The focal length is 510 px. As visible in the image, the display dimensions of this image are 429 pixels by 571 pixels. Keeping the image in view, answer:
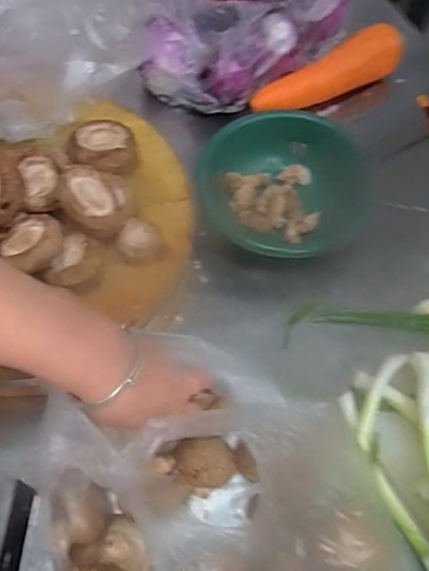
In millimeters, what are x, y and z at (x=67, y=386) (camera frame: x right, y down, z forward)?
(-93, 64, 313)

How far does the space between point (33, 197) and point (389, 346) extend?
0.40m

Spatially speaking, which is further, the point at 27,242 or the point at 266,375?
the point at 266,375

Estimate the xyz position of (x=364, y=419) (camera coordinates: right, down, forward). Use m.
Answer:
(0.146, 0.131, 0.491)

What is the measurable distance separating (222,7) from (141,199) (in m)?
0.25

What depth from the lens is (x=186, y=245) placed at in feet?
1.79

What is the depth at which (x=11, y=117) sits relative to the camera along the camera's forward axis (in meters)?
0.57

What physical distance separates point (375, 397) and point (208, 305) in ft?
0.68

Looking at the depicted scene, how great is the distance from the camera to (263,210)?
2.059 feet

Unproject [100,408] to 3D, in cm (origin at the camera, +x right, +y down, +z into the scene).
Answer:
(-7.7, 8.2, 33.1)

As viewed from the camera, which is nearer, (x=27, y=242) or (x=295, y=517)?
(x=295, y=517)

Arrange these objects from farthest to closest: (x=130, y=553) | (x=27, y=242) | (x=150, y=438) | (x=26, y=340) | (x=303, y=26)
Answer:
(x=303, y=26), (x=27, y=242), (x=130, y=553), (x=150, y=438), (x=26, y=340)

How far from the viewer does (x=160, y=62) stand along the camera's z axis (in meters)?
0.67

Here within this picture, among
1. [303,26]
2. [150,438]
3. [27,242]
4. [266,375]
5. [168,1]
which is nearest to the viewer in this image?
[150,438]

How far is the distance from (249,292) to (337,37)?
390 millimetres

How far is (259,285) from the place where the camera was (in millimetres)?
610

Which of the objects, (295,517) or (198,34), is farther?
(198,34)

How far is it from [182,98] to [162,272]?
28.5 cm

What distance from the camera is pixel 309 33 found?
706 mm

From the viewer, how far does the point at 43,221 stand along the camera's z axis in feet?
1.61

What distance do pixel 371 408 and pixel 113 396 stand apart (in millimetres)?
282

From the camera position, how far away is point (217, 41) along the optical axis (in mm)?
632

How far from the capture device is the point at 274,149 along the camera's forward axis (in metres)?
0.66
